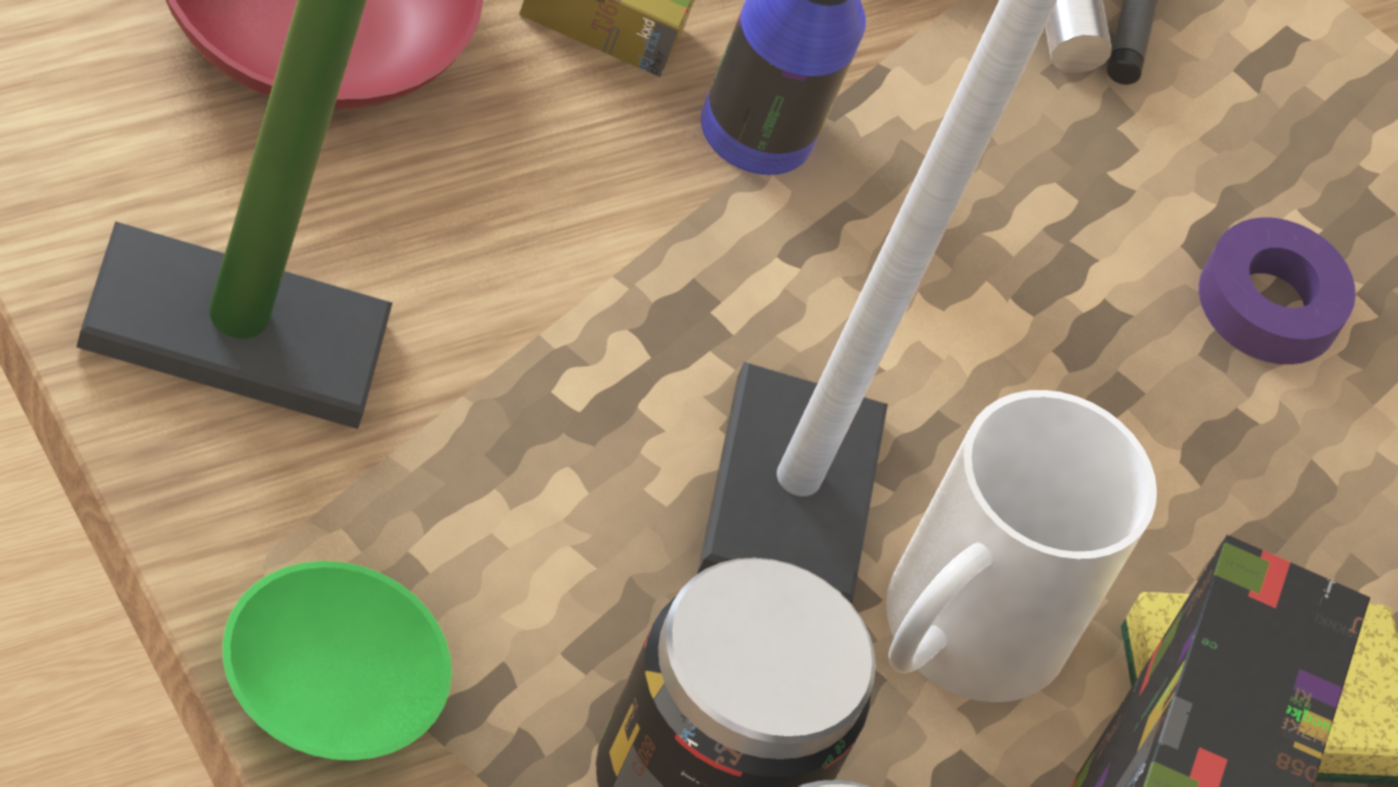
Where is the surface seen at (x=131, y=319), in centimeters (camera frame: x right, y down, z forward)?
(-22.3, -2.9, 182.3)

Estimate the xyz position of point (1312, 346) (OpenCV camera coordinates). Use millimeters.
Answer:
(261, -20, 1973)

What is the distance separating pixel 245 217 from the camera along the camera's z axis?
177.5 centimetres

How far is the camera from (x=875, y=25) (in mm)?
2033

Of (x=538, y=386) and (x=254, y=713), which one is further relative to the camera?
(x=538, y=386)

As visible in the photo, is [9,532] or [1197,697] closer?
[1197,697]

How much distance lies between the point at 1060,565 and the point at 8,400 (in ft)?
3.129

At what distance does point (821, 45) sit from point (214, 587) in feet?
1.130

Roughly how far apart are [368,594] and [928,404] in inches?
10.68

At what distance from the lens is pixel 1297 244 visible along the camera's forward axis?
6.547 feet

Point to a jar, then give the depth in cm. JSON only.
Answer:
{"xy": [743, 684], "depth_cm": 168.8}

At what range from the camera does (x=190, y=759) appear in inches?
96.72

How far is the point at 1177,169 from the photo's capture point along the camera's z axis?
2.029m

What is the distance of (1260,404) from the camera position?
6.442 feet

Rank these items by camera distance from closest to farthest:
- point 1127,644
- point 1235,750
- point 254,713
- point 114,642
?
point 1235,750 < point 254,713 < point 1127,644 < point 114,642

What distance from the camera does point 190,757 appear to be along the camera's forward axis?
2.457 meters

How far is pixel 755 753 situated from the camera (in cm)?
168.6

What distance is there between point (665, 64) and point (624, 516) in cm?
23.1
